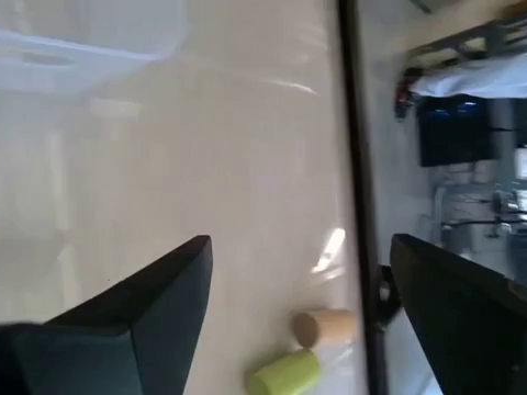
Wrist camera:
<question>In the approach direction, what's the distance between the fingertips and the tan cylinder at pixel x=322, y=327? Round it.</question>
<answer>Roughly 15 cm.</answer>
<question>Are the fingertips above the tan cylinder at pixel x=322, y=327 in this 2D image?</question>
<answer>Yes.</answer>
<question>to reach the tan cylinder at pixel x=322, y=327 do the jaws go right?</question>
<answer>Yes.</answer>
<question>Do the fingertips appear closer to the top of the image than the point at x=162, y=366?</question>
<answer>Yes.</answer>
